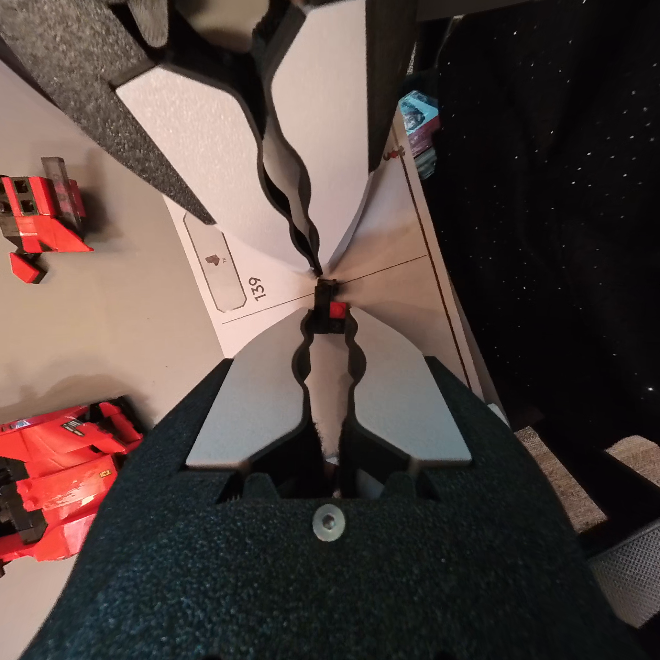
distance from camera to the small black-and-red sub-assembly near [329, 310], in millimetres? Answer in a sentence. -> The small black-and-red sub-assembly near [329, 310] appears at a camera distance of 141 millimeters.
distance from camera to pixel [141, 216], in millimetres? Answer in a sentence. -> Pixel [141, 216] appears at a camera distance of 143 millimeters.
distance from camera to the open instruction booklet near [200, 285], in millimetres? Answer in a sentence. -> The open instruction booklet near [200, 285] appears at a camera distance of 147 millimeters.
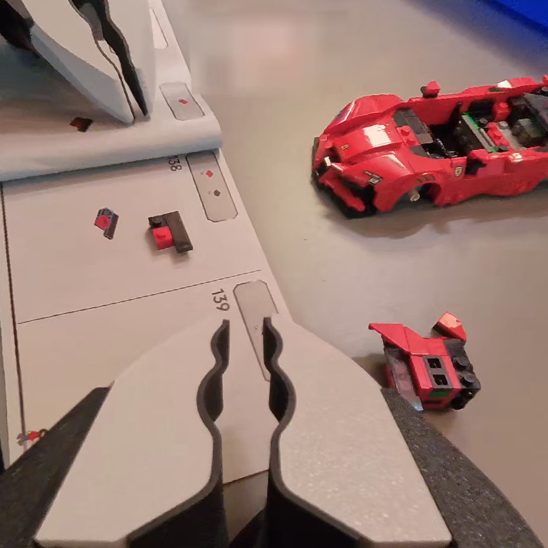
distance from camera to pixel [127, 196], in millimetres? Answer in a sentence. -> Pixel [127, 196] appears at a camera distance of 228 millimeters.
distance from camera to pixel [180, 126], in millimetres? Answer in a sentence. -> Pixel [180, 126] appears at a camera distance of 245 millimeters.
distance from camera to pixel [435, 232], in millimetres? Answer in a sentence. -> Pixel [435, 232] appears at a camera distance of 238 millimeters.
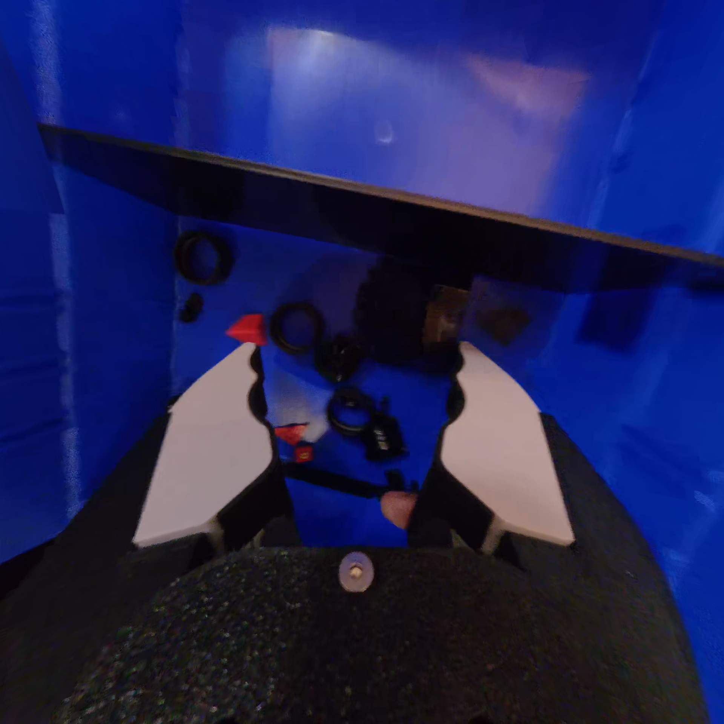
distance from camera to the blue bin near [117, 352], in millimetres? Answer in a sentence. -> The blue bin near [117, 352] appears at a camera distance of 132 millimeters.
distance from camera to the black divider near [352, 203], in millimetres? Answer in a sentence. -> The black divider near [352, 203] appears at a camera distance of 75 millimeters.
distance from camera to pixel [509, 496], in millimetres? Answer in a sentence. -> Pixel [509, 496] appears at a camera distance of 66 millimeters.
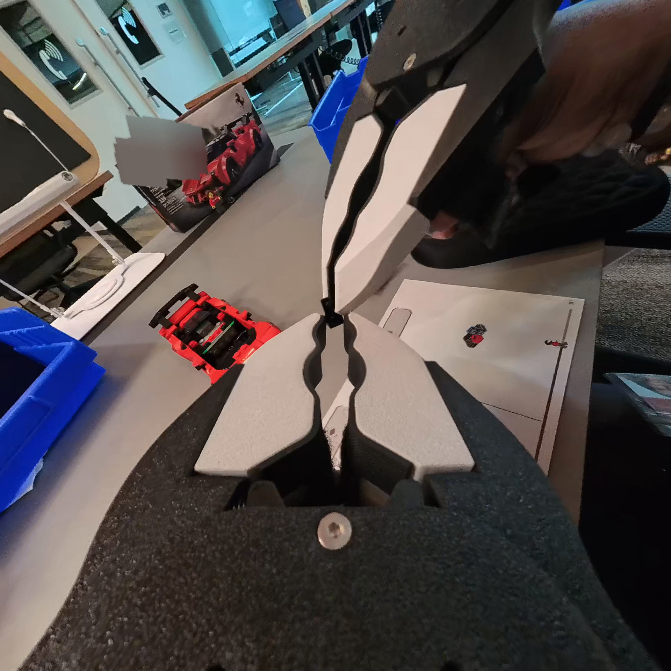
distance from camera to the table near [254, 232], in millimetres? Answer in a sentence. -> The table near [254, 232] appears at a camera distance of 443 millimeters.
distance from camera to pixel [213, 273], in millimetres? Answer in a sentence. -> Pixel [213, 273] appears at a camera distance of 409 millimeters.
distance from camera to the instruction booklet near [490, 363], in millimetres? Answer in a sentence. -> The instruction booklet near [490, 363] appears at a camera distance of 180 millimeters.
